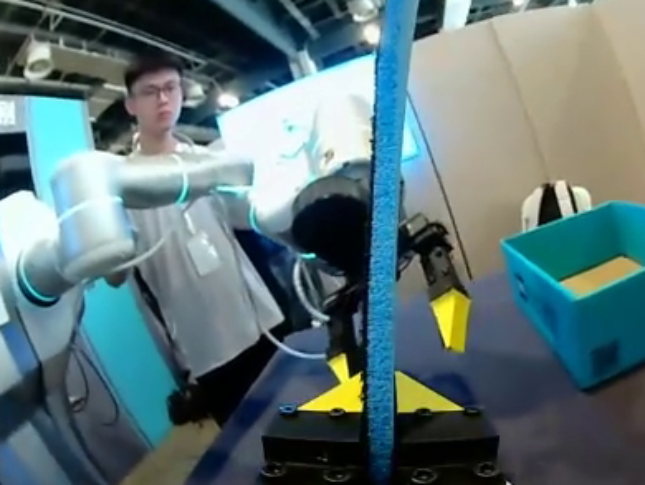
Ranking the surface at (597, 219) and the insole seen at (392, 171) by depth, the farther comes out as the surface at (597, 219).
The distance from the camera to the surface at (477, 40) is 1669 mm.
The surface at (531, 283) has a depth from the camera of 485 mm.
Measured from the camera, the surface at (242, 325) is 1042 mm away.
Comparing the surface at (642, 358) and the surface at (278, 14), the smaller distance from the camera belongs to the surface at (642, 358).
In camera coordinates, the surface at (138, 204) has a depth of 552 mm.
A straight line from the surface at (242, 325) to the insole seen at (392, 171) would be 1039 mm long.
